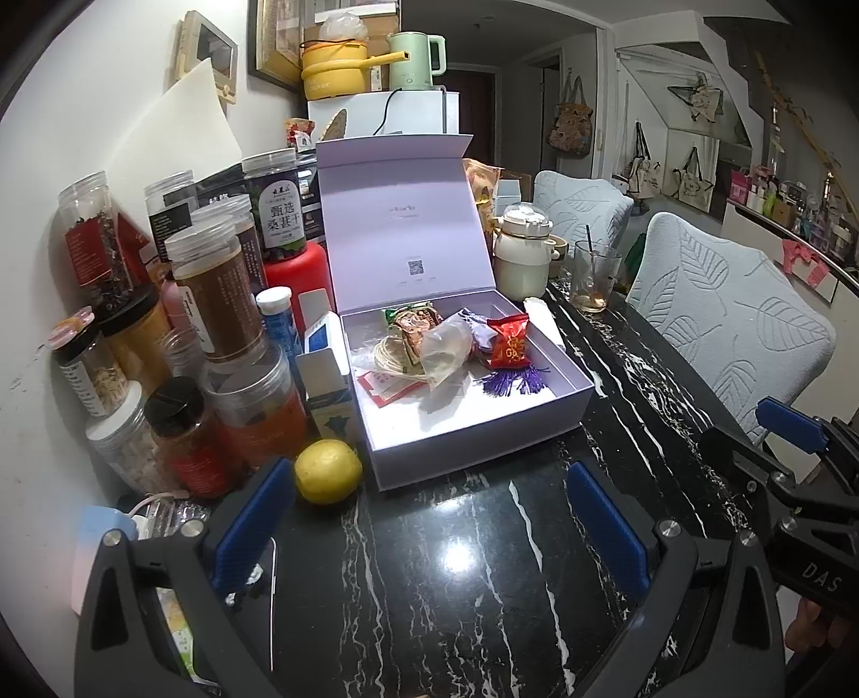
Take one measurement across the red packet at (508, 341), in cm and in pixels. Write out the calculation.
Real size ≈ 6.6 cm
Endpoints: (507, 316), (510, 369)
Apparent size = sqrt((510 - 507)^2 + (369 - 316)^2) = 53 px
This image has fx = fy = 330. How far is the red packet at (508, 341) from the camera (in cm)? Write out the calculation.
Distance from the camera = focal length * real size / apparent size = 330 * 6.6 / 53 = 41.1 cm
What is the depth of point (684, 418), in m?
0.32
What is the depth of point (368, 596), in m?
0.20
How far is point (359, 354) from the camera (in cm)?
42.8
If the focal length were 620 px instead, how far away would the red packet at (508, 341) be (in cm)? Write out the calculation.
Distance from the camera = focal length * real size / apparent size = 620 * 6.6 / 53 = 77.2 cm
